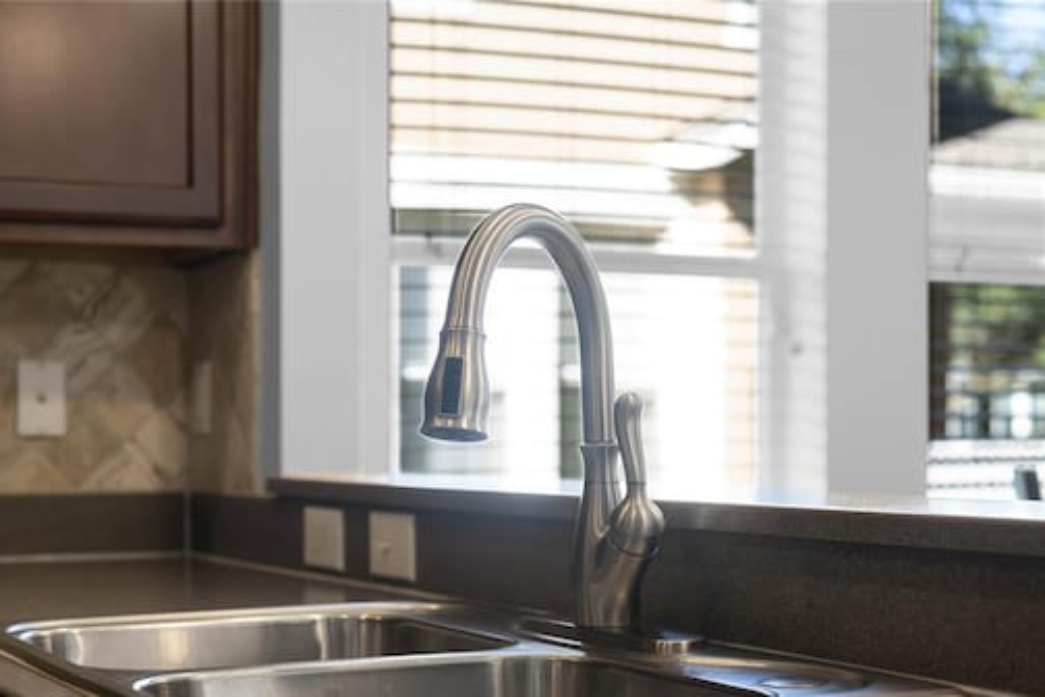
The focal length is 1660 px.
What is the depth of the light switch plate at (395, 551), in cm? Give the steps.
Edges: (393, 512), (393, 580)
True size ≈ 9.1 cm
Size in the image = 580 - 512 = 68 px
Distance from the camera = focal length · true size / size in the image = 1660 · 9.1 / 68 = 222.1 cm
